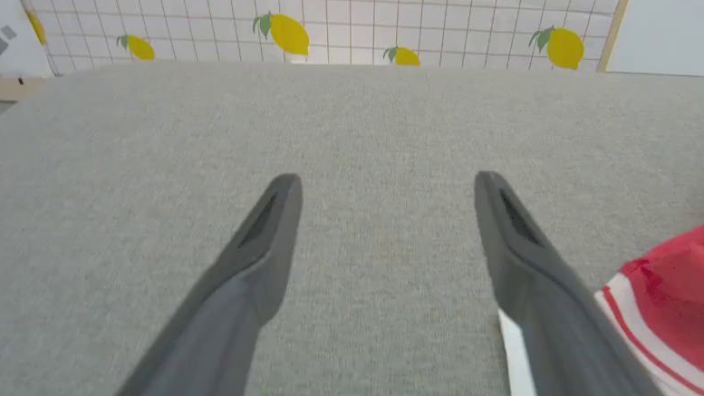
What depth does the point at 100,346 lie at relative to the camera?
0.675 ft

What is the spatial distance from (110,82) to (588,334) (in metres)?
0.47

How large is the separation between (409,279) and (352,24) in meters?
0.80

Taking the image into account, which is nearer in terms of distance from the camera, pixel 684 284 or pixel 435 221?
pixel 684 284

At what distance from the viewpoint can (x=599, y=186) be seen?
276 mm

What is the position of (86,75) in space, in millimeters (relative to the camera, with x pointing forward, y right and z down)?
(450, -272, -126)

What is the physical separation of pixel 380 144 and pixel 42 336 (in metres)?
0.22

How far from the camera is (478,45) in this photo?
36.20 inches

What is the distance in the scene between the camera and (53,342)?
0.681 ft

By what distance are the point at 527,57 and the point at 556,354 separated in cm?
98.7

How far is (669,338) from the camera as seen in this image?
19.2 centimetres

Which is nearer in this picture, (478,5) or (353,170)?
(353,170)

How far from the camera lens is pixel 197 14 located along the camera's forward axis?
0.93 m

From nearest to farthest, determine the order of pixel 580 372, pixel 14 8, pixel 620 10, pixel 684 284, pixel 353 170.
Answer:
pixel 580 372 → pixel 684 284 → pixel 353 170 → pixel 620 10 → pixel 14 8

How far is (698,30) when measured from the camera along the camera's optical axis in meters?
1.03

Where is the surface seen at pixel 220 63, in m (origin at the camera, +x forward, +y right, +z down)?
(0.450, -0.135, -0.139)

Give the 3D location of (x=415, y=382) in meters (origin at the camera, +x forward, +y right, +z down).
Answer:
(0.190, 0.027, 0.077)

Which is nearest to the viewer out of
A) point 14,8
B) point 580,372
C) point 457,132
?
point 580,372

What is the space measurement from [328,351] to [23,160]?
0.890 ft

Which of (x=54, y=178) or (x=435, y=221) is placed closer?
(x=435, y=221)

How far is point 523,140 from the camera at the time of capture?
31.6 centimetres

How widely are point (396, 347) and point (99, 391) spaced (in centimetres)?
12.5

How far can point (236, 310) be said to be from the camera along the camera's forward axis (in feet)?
0.25
